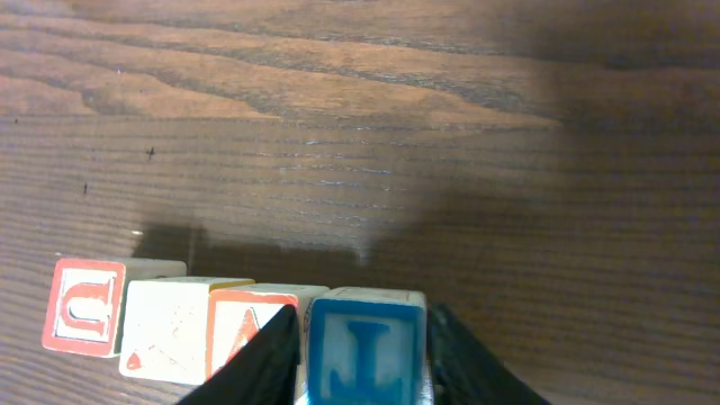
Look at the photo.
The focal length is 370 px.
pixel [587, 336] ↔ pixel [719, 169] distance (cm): 6.3
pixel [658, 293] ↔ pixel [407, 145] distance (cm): 8.9
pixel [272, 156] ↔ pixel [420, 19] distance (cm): 7.8
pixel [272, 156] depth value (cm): 14.5
